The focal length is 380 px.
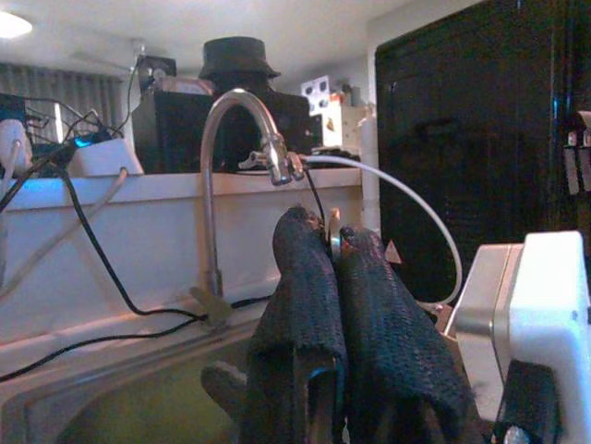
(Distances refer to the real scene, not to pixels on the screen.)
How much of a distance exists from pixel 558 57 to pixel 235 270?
0.53 m

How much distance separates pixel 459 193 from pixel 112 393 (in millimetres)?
525

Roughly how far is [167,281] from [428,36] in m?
0.53

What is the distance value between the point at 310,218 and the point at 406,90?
0.57 meters

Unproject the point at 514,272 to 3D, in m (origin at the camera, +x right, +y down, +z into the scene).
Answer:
(0.060, 0.012, 0.101)

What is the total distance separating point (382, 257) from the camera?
0.284 feet

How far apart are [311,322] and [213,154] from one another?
0.59m

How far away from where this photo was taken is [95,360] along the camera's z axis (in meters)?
0.47

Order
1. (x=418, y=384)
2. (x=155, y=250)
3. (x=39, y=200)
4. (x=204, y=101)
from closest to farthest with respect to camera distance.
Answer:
(x=418, y=384) < (x=39, y=200) < (x=155, y=250) < (x=204, y=101)

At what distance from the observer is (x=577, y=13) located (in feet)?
1.43

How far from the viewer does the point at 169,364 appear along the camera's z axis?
18.40 inches

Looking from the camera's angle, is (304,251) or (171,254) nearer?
(304,251)

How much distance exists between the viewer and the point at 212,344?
511 millimetres

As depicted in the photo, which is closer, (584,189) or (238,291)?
(584,189)

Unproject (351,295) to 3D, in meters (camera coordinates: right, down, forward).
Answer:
(0.011, 0.013, 0.072)

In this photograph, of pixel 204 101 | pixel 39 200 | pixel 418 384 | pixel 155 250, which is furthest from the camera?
pixel 204 101

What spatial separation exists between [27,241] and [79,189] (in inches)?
3.21

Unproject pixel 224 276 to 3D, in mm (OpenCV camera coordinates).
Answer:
(-116, 81, 614)

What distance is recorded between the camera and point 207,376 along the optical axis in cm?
10.4

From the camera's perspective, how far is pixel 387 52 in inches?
24.52

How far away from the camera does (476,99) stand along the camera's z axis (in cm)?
51.1

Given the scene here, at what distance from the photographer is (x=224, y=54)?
2.285 ft

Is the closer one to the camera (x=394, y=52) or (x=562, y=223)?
(x=562, y=223)
